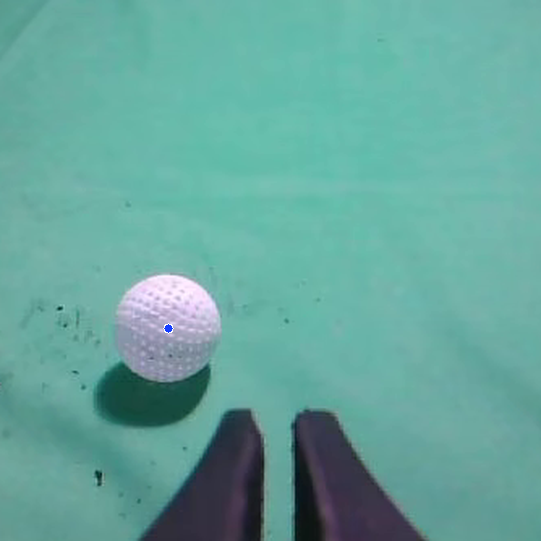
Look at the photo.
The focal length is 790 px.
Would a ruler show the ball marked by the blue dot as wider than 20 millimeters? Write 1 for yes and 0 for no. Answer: 1
